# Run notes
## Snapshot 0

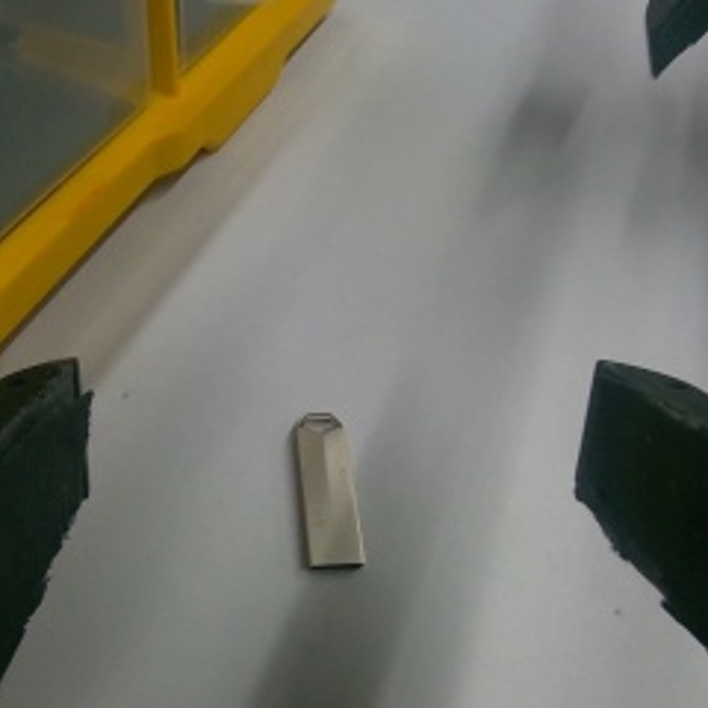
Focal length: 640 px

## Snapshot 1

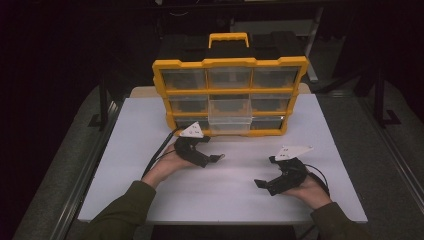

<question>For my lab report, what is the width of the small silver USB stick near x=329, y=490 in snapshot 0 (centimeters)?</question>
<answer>1.2 centimeters, roughly.</answer>
